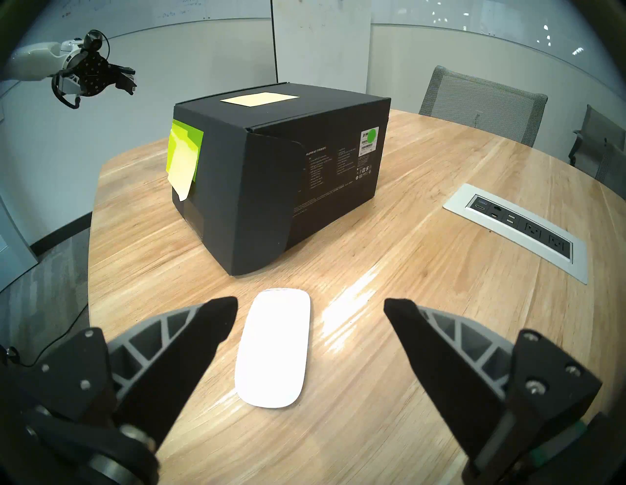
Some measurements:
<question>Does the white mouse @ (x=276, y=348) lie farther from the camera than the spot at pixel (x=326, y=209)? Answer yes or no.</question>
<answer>No.</answer>
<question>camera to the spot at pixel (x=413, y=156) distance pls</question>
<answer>52.6 cm.</answer>
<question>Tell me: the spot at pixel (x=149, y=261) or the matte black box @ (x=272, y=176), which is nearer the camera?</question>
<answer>The matte black box @ (x=272, y=176).</answer>
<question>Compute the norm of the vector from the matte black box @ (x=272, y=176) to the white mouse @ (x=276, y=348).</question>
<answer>15.0 cm.</answer>
